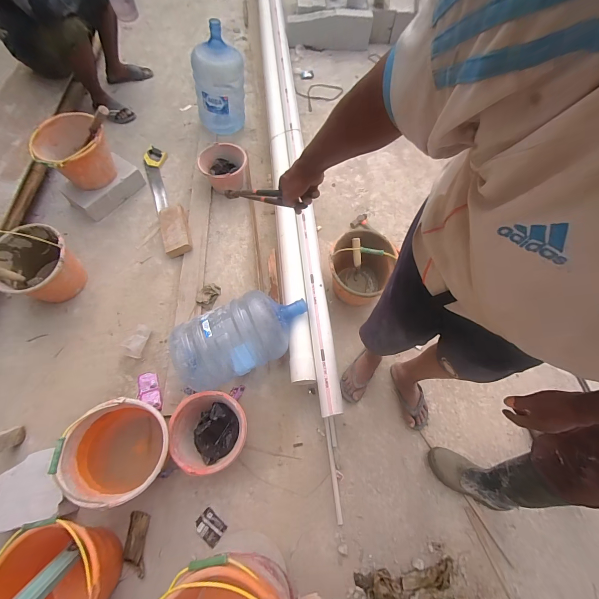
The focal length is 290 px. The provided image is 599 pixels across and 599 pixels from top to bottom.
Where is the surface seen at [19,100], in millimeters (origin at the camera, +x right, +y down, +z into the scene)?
(-1584, -1128, 1664)

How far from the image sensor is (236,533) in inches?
37.99

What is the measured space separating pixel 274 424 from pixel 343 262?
765mm

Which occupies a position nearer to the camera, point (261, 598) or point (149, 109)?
point (261, 598)

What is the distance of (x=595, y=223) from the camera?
16.7cm

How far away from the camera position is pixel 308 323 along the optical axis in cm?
110.5

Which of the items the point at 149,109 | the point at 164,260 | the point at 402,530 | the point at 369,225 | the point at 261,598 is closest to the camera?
the point at 261,598

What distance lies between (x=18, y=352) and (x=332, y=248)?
4.323ft

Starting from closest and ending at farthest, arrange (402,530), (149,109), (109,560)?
(109,560) < (402,530) < (149,109)

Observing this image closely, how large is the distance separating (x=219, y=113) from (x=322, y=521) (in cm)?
203.1

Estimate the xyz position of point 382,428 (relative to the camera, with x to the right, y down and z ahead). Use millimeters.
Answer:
(329, 512, 1166)

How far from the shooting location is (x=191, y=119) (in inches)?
73.76

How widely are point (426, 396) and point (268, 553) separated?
31.75 inches

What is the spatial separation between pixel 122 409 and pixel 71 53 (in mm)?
1857

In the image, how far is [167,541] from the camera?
990 millimetres

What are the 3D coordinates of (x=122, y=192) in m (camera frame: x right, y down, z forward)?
(-0.921, -0.556, 1.528)

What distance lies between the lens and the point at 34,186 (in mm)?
1481

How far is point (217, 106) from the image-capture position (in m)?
1.642

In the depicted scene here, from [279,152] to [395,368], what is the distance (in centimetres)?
125.2

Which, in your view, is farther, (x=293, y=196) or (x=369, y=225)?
(x=369, y=225)

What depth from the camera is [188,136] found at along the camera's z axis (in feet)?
5.920

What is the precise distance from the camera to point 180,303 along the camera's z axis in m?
1.338

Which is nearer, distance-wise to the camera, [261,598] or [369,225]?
[261,598]
